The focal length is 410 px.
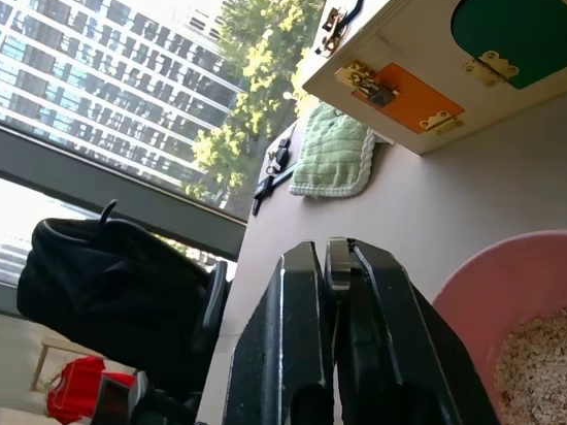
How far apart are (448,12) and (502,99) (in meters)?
0.081

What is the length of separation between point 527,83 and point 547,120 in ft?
0.088

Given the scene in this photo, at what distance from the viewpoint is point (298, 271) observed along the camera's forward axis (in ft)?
0.249

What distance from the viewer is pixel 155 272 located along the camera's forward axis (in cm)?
89.0

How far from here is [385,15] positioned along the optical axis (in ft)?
0.768

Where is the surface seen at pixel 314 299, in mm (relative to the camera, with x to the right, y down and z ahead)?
(5, 15, 68)

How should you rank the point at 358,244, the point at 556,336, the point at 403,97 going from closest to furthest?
the point at 358,244 < the point at 556,336 < the point at 403,97

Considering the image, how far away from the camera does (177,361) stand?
35.66 inches

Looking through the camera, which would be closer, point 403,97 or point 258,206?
point 403,97

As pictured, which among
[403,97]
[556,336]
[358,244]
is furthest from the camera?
[403,97]

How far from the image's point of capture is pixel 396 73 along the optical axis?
0.271 meters

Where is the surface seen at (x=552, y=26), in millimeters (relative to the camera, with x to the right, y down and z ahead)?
(137, -95, 207)

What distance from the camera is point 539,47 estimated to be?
8.75 inches

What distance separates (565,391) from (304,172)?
37.6 cm

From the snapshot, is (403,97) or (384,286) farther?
(403,97)

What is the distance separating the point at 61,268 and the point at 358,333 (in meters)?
0.933

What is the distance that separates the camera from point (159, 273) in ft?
2.925

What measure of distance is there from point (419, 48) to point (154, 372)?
0.889 m

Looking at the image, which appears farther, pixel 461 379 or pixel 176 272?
pixel 176 272

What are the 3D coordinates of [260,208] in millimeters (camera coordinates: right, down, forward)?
(-41, -5, 737)

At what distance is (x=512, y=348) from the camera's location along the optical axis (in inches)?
7.86

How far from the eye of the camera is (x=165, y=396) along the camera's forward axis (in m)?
0.937

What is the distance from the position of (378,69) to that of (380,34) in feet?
0.096
